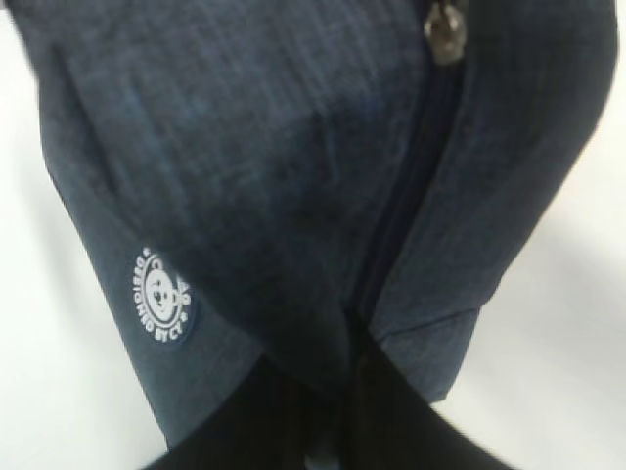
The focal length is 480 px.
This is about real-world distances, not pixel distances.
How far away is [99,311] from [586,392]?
246 mm

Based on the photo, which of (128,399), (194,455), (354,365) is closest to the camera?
(194,455)

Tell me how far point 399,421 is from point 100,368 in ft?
0.66

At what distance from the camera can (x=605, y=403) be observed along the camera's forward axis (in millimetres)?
236

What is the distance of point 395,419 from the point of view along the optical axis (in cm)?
7.3

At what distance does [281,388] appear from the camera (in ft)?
0.27

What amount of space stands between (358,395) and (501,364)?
190mm

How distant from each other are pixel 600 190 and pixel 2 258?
0.35 metres

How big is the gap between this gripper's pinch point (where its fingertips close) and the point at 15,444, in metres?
0.17

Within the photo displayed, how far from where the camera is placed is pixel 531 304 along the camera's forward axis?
0.26 m

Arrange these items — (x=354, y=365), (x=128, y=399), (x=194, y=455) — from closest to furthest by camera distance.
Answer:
(x=194, y=455) → (x=354, y=365) → (x=128, y=399)

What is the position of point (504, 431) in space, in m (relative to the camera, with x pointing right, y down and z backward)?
(0.089, 0.099, -0.227)

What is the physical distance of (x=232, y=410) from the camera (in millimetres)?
76

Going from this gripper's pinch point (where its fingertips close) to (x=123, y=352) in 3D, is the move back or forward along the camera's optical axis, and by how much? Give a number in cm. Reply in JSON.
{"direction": "forward", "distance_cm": 11.6}

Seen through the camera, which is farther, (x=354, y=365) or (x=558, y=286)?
(x=558, y=286)

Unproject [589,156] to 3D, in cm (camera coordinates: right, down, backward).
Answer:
(18.2, -4.2, -32.1)

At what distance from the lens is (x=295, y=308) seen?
0.281ft

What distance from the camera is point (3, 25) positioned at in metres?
0.36

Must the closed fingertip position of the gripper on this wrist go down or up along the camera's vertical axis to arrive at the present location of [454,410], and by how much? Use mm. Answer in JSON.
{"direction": "down", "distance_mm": 55}

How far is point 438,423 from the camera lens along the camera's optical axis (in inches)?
2.87

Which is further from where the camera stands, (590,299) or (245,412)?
(590,299)

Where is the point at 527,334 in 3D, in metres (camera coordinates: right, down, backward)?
(0.112, 0.060, -0.253)

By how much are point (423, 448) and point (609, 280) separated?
0.26 m

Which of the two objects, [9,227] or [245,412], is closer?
[245,412]

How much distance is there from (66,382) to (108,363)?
1.9 centimetres

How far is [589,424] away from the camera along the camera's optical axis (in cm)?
23.0

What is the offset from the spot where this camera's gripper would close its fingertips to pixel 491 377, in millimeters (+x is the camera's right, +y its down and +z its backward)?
(85, 43, -120)
